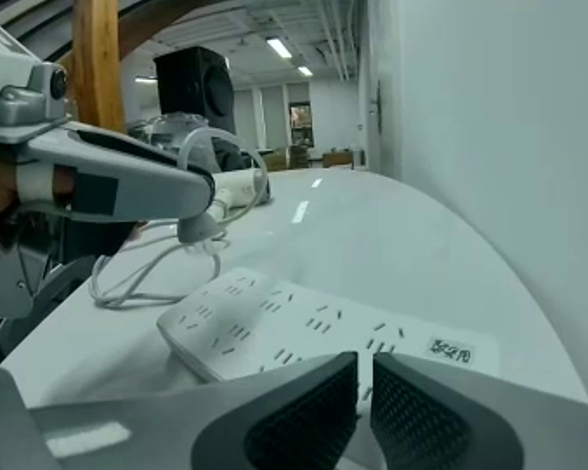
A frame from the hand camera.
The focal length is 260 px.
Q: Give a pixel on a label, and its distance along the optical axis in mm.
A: [458, 351], 116 millimetres
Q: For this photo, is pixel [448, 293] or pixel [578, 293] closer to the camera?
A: Pixel [578, 293]
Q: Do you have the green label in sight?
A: No
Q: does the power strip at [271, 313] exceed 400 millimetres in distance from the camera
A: No
